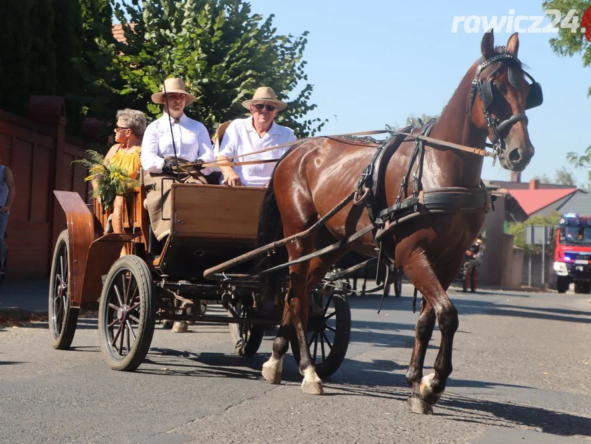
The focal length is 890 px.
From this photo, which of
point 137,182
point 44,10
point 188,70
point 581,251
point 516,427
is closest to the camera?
point 516,427

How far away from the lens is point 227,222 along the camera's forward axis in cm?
728

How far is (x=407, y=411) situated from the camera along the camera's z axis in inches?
230

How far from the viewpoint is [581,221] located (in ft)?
125

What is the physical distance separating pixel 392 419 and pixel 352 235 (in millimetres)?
1379

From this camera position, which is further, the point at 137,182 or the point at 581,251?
the point at 581,251

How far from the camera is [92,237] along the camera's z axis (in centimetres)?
800

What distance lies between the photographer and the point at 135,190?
778 cm

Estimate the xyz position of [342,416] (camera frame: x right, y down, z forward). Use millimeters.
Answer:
(291, 1216, 5554)

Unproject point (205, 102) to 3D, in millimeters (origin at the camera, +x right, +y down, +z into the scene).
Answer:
(-1500, -1989, 14832)

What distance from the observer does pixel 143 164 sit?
769 centimetres

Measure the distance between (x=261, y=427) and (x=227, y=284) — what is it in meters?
2.12

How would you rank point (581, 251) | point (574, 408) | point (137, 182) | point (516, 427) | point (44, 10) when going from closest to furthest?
point (516, 427) → point (574, 408) → point (137, 182) → point (44, 10) → point (581, 251)

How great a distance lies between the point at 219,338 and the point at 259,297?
2.78m

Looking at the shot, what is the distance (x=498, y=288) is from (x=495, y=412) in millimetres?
35328

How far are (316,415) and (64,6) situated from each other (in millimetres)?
16835

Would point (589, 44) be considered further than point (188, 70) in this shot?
Yes

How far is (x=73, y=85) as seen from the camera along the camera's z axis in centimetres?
2089

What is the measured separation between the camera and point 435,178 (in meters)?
5.85

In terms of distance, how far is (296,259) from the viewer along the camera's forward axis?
681cm

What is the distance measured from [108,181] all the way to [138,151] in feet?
2.48

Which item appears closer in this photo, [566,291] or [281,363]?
[281,363]

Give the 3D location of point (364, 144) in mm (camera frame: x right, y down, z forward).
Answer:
(529, -590, 6788)
